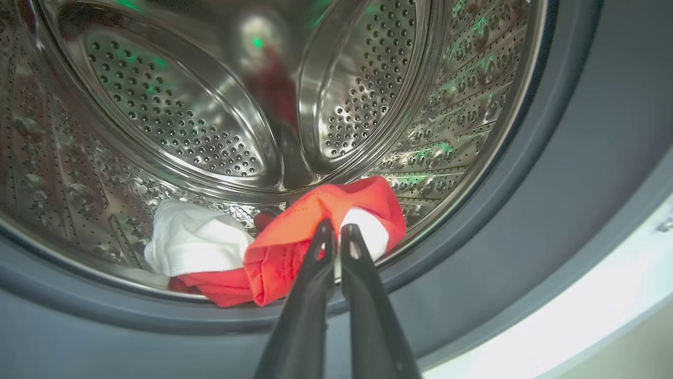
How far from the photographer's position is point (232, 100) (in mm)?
333

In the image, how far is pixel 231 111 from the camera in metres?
0.340

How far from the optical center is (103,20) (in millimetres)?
238

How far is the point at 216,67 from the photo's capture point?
1.004 ft

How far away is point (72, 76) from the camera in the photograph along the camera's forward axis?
0.245 meters

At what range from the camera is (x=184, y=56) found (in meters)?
0.292

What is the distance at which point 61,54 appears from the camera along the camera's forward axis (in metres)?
0.232

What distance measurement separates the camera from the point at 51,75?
22.9 cm
